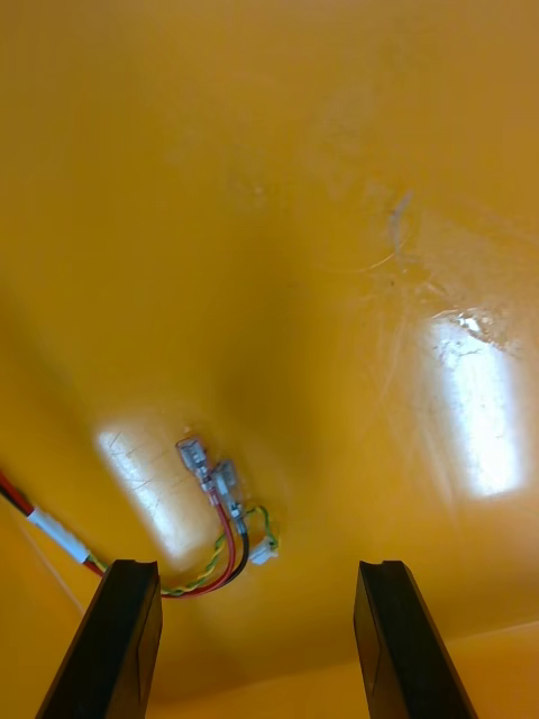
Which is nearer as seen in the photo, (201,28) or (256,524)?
(201,28)

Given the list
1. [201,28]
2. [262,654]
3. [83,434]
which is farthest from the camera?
[262,654]

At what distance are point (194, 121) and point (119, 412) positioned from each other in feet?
0.26

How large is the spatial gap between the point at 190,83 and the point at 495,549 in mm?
154

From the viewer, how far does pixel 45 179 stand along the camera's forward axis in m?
0.10

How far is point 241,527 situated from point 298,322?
6.5 cm

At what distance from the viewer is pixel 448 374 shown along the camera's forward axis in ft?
0.38

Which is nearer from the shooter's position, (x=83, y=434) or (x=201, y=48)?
(x=201, y=48)

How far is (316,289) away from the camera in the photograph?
0.11 meters

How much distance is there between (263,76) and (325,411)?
8.2cm

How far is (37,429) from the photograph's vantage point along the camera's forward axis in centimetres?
13.0

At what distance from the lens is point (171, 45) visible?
0.307 ft

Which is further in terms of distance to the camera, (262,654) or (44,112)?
(262,654)

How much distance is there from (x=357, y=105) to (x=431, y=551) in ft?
0.42

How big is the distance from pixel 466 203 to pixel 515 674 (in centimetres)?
14.8

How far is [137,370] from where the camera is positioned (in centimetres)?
12.1

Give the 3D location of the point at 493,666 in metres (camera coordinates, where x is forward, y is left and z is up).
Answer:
(0.145, -0.077, -0.102)

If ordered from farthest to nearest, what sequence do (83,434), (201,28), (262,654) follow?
(262,654) > (83,434) > (201,28)

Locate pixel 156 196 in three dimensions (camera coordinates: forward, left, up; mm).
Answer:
(105, 24, 39)

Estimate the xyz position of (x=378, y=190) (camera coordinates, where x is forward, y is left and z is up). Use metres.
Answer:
(0.102, -0.027, 0.039)

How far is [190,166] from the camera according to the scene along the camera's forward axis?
4.02 inches

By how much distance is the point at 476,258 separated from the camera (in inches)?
4.17

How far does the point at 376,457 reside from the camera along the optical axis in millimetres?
127
